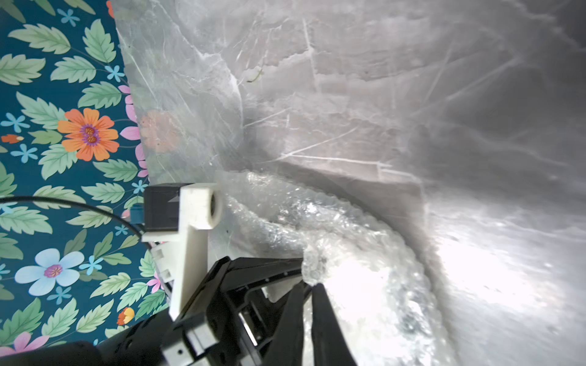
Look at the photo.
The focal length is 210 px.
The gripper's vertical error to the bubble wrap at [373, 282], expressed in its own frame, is 4cm down.
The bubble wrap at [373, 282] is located 7cm from the end effector's fingertips.
